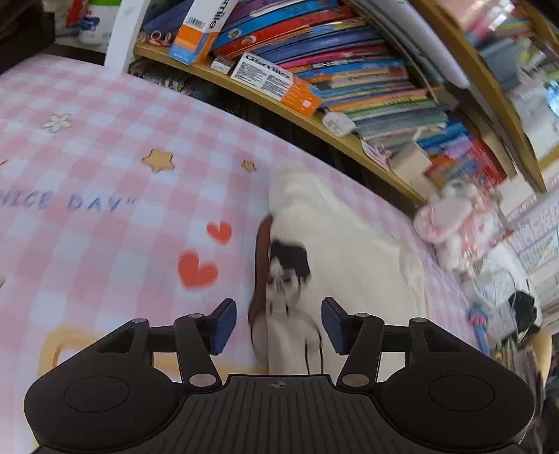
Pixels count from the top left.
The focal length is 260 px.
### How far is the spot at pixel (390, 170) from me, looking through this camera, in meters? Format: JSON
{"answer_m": 0.478}

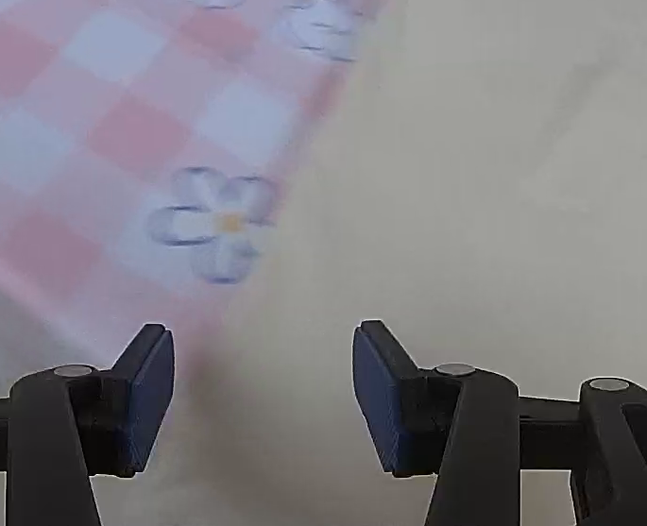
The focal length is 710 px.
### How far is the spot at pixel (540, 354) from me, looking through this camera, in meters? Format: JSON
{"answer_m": 0.253}

